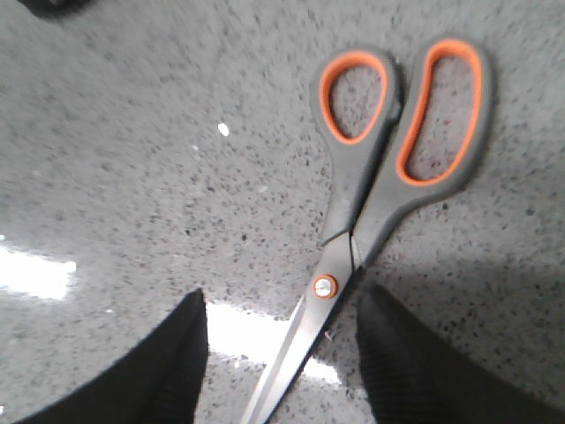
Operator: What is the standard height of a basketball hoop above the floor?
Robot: 10 feet (about 3.05 metres).
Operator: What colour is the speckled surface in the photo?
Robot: Grey.
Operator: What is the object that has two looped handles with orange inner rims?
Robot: It is a pair of scissors.
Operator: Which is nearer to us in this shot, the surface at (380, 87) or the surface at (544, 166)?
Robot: The surface at (544, 166).
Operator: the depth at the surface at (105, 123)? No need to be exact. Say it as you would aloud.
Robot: Twenty-five centimetres.
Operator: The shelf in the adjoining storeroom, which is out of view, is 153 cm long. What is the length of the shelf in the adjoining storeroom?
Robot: The shelf in the adjoining storeroom is 153 cm long.
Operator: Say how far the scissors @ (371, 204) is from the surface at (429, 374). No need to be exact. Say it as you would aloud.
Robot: Eleven centimetres.
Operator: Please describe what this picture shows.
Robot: The picture shows a pair of grey and orange scissors lying on a speckled grey surface, with two dark gripper fingers at the bottom edge.
